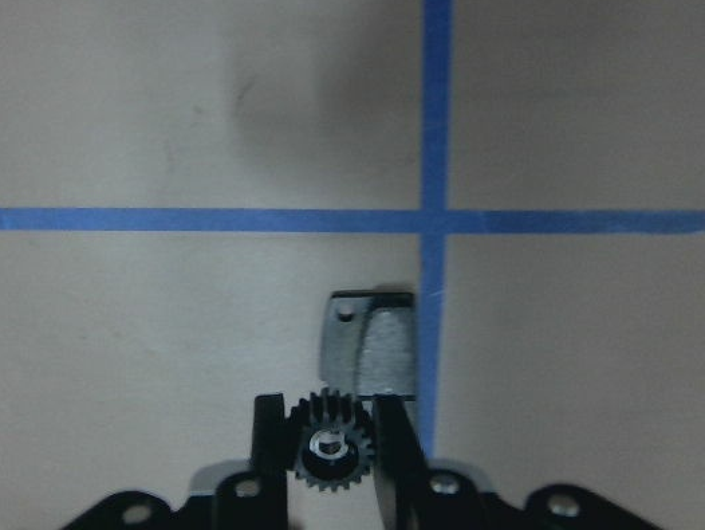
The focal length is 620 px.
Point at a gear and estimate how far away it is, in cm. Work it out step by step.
Location: (334, 426)
Edge pixels: (299, 443), (371, 435)
Size in pixels = sqrt((371 - 299)**2 + (443 - 435)**2) = 72 px
True size ~ 1.7 cm
Depth = focal length * true size / size in pixels = 620 * 1.7 / 72 = 14.6 cm
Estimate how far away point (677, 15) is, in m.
0.209
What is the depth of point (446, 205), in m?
0.239
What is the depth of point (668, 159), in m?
0.227
